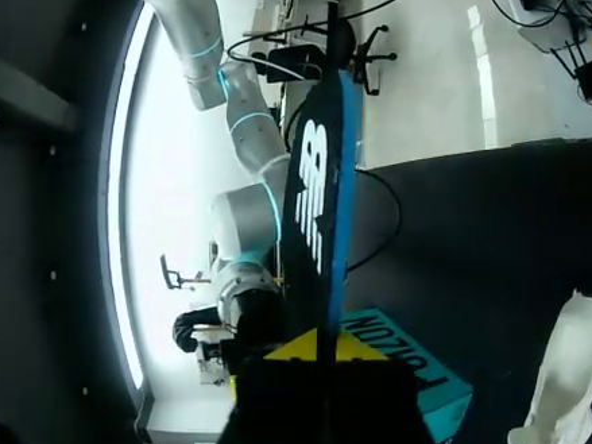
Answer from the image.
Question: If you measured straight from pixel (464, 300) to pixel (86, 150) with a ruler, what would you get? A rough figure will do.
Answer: 3.4 metres

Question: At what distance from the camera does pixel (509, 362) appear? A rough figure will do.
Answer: 0.3 metres

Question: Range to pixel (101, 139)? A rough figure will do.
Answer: 2.4 metres

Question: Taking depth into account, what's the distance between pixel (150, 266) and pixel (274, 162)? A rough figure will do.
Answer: 3.1 metres

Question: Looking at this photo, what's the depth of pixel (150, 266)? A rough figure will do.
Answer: 3.0 metres

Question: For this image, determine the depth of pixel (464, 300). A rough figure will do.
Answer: 0.4 metres

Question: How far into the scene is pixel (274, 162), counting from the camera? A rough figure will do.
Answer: 0.5 metres

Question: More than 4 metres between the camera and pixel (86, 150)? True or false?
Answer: false

